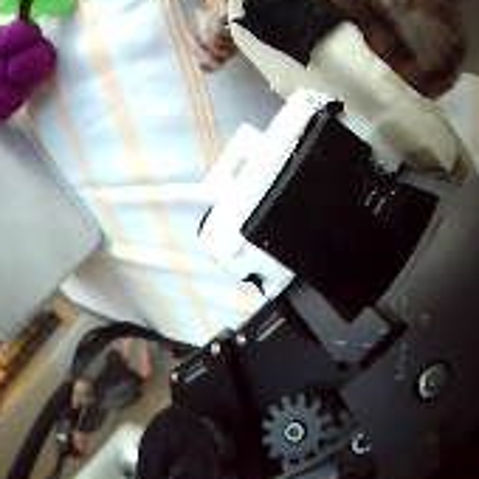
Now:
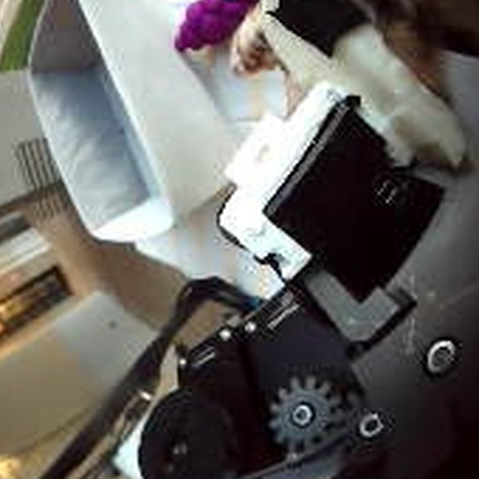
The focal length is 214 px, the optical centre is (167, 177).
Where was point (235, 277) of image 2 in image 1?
[151, 326]
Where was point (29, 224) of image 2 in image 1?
hidden
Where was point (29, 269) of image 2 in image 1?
[12, 309]
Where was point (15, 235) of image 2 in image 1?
out of view
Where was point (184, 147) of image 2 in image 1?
out of view
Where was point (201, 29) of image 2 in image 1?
out of view
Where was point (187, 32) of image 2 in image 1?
out of view
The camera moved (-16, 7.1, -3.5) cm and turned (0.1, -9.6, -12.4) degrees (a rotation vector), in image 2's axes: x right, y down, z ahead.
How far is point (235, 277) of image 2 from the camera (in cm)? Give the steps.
Match in image 1: (151, 326)
Lens distortion: too large to triangulate
Estimated depth ~ 37.9 cm
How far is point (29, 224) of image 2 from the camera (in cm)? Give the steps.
Match in image 1: hidden, so can't triangulate
Estimated depth ~ 544.6 cm
